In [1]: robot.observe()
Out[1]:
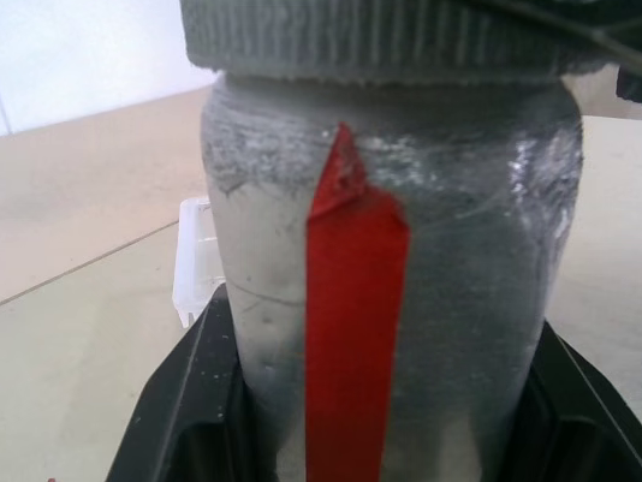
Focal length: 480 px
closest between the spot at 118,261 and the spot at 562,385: spot at 562,385
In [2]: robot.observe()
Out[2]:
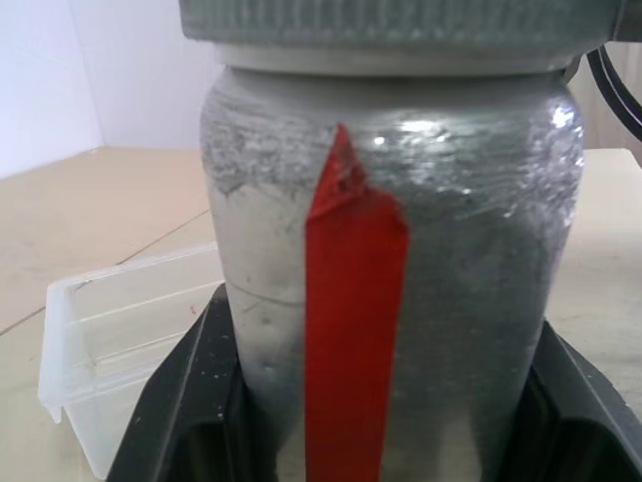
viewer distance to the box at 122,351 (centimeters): 24
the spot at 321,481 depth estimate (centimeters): 6
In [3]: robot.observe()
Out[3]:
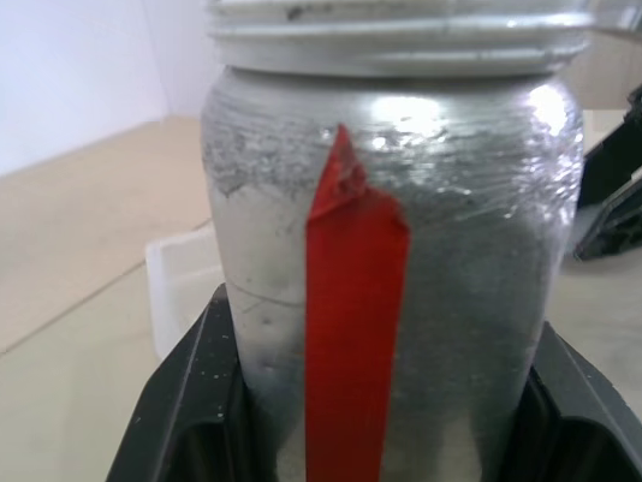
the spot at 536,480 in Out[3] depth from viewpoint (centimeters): 6
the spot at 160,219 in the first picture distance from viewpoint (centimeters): 34
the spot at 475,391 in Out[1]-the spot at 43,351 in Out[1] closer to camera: spot at 475,391 in Out[1]
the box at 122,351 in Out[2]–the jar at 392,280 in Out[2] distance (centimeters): 22
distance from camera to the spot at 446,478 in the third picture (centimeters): 6
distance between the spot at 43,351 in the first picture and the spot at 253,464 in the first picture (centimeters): 18
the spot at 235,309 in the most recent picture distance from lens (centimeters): 6
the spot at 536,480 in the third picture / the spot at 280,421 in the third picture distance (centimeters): 4
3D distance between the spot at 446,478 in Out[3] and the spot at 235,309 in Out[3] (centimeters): 4
